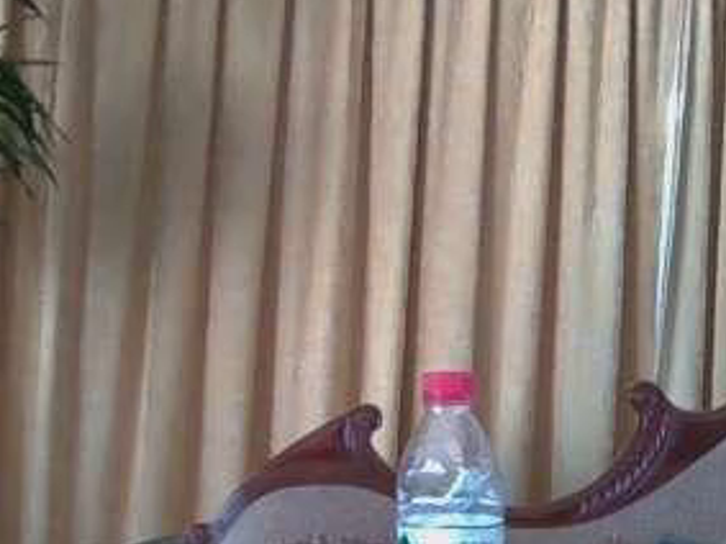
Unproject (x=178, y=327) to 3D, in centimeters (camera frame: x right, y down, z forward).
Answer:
(-47.5, 14.4, 261.0)

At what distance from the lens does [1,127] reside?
89.56 inches

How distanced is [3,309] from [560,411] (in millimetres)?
1451

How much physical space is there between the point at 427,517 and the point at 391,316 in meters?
1.98

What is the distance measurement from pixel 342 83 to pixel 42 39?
79.0 cm

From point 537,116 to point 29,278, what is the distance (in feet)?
4.48

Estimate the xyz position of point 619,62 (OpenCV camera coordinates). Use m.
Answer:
(0.647, -0.524, 2.564)

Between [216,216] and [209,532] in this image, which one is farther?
[216,216]

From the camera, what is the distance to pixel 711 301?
101.03 inches

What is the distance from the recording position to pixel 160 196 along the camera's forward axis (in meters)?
2.62

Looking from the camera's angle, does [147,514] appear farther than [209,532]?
Yes

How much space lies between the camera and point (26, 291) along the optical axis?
2.62 metres

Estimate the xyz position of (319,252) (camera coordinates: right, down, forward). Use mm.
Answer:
(-110, -47, 2597)

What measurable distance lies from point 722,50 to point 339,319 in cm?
119.7

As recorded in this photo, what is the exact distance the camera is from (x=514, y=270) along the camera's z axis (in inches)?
100.55

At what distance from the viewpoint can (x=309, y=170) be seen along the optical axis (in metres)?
2.62

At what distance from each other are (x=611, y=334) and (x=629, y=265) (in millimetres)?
187

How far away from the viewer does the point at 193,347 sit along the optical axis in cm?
261.5

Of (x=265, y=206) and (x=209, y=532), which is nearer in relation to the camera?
(x=209, y=532)

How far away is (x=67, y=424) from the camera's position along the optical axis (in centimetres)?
257.8

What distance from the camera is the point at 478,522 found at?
1.920 feet
